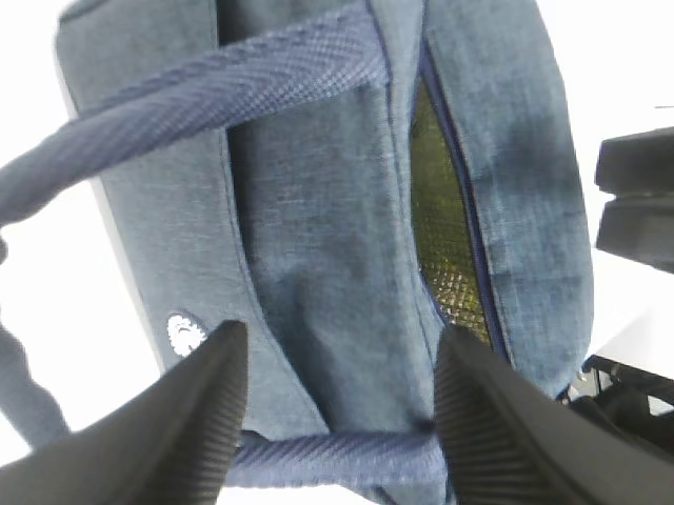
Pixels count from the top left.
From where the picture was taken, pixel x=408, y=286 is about 13.3 cm away.
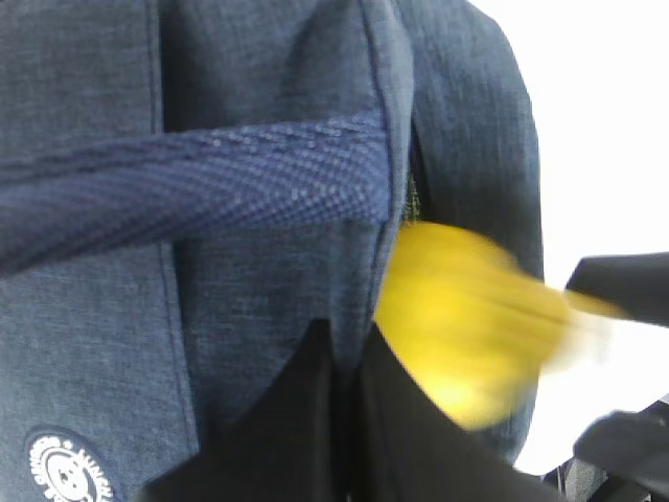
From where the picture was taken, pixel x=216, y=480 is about 5.8 cm away.
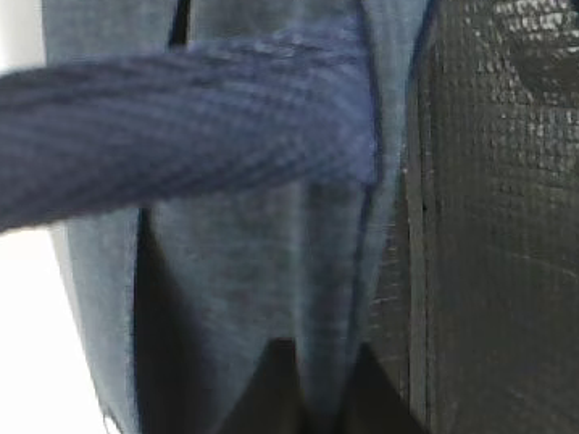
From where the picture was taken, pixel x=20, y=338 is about 30.2 cm away.
